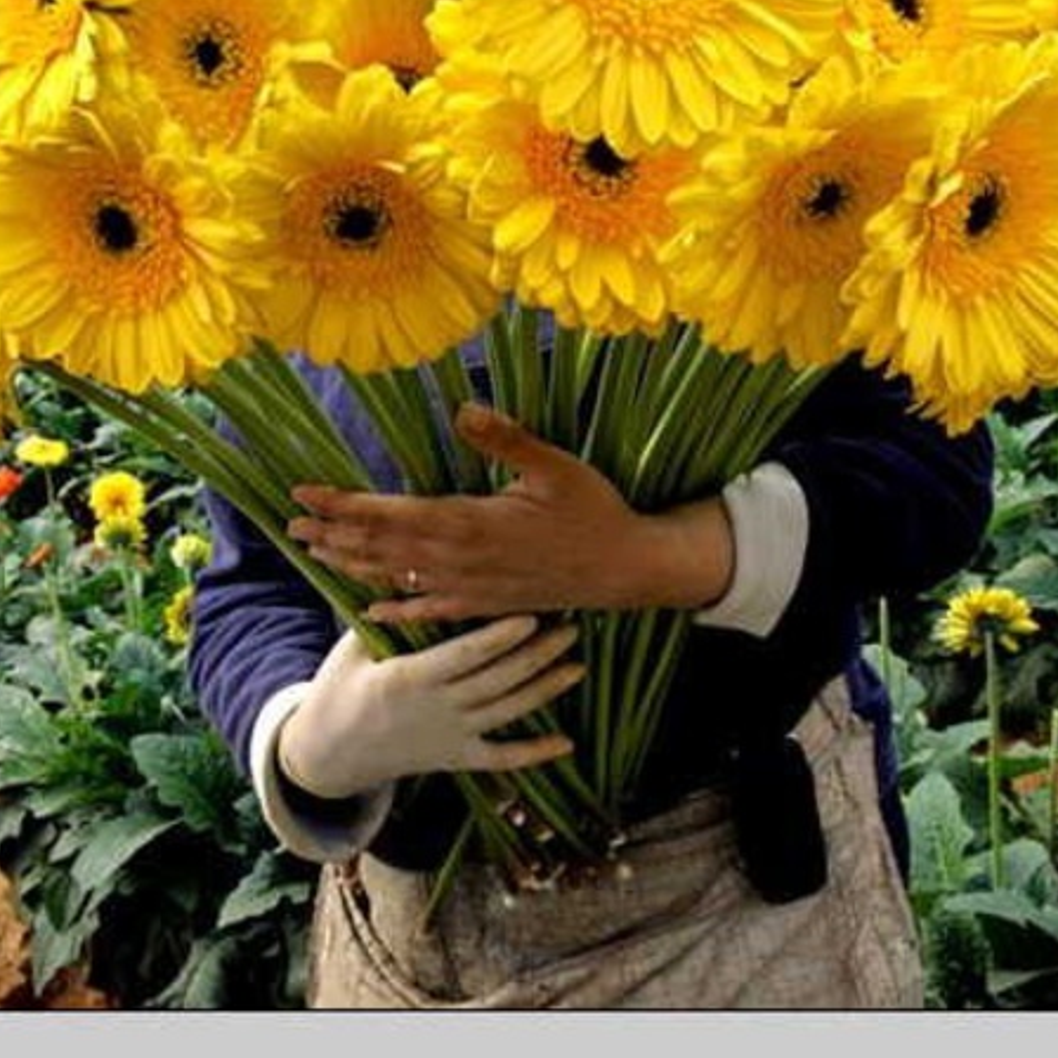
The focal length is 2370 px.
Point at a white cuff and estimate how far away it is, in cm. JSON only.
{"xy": [761, 549], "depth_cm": 102.6}
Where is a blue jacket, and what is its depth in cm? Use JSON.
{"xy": [721, 678], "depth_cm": 115.9}
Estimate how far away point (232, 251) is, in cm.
81.9
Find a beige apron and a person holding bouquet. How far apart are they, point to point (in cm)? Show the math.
Beige apron: pixel (643, 917), depth ≈ 119.1 cm
Person holding bouquet: pixel (721, 756), depth ≈ 120.1 cm
Difference in the image plane ≈ 8.9 cm
Depth difference = 120.1 - 119.1 = 1.0 cm
Total distance = √(difference in the image plane² + depth difference²) = √(8.9² + 1.0²) = 9.0 cm
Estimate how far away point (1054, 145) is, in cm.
81.6
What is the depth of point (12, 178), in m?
0.821
